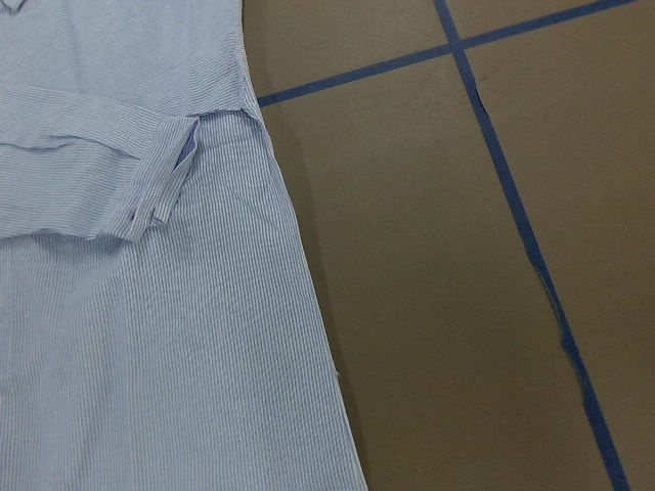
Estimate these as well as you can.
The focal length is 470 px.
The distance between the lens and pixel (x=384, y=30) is 0.41 m.
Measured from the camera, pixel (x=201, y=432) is 0.34 m away.
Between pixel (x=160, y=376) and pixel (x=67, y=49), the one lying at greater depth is pixel (x=67, y=49).
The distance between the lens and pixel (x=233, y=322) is 0.36 m.
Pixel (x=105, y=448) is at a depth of 0.34 m.
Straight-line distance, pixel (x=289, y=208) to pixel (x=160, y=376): 0.16 m.
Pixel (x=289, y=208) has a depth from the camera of 0.37 m.
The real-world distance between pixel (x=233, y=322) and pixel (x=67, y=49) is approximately 0.32 m.
